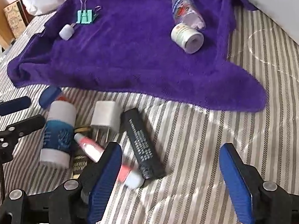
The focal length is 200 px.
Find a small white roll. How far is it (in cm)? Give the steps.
Position in the image: (187, 35)
Edge pixels: (172, 29), (201, 47)
Apparent span = √((201 − 172)² + (47 − 29)²) = 34 px
Actual span ≈ 4.1 cm
Depth = focal length × actual span / apparent span = 200 × 4.1 / 34 = 24.1 cm
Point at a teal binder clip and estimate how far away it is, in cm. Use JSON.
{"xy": [86, 15], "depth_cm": 32.4}
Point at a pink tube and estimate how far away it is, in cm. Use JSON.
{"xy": [93, 149], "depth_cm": 18.2}
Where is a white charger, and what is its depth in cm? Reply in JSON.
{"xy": [105, 116], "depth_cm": 19.7}
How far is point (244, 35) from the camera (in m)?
0.257
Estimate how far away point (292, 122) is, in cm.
18.0
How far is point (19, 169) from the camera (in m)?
0.202
